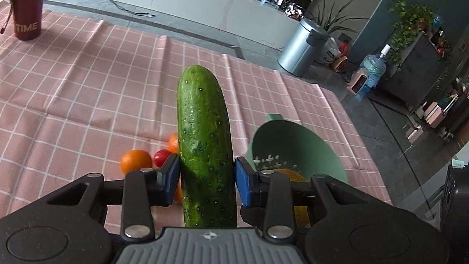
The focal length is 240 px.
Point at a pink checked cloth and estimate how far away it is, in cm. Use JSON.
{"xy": [48, 110], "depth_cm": 32.6}
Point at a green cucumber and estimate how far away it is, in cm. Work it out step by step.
Location: (203, 124)
Endpoints: (178, 149), (231, 145)
Apparent size = sqrt((231 - 178)**2 + (149 - 145)**2) = 53 px
Real size ~ 3.2 cm
Distance = focal length * real size / apparent size = 240 * 3.2 / 53 = 14.5 cm
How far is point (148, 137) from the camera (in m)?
0.373
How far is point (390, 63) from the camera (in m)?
2.201
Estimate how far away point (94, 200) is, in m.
0.074
